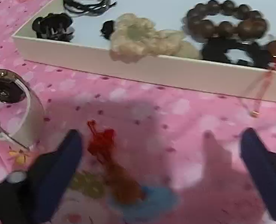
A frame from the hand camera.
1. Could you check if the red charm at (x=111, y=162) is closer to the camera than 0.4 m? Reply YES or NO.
YES
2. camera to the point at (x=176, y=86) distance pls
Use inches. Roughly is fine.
7 in
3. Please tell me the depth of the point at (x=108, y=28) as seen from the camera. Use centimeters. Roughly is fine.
24 cm
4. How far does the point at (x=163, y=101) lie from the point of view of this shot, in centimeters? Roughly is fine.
18 cm
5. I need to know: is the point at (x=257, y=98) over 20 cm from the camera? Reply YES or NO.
NO
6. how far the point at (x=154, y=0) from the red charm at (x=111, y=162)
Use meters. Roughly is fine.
0.24 m
